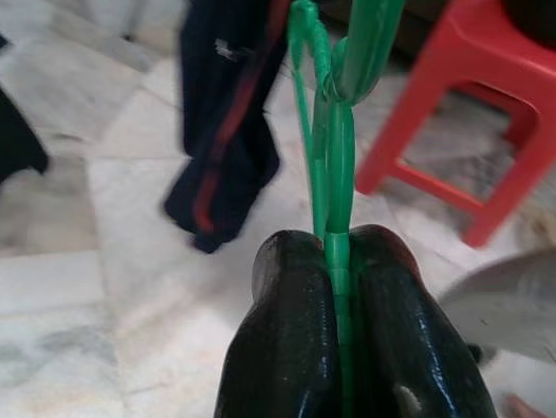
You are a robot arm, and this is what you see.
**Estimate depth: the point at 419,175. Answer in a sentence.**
Along the camera's viewing axis, the point at 419,175 is 88.4 centimetres out.

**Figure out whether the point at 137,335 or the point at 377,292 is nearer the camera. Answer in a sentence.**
For the point at 377,292 versus the point at 137,335, closer to the camera is the point at 377,292.

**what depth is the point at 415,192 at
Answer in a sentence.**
Relative to the camera, the point at 415,192 sits at a depth of 99.2 centimetres.

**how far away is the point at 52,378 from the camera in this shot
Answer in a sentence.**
The camera sees the point at 52,378 at a depth of 79.7 centimetres.

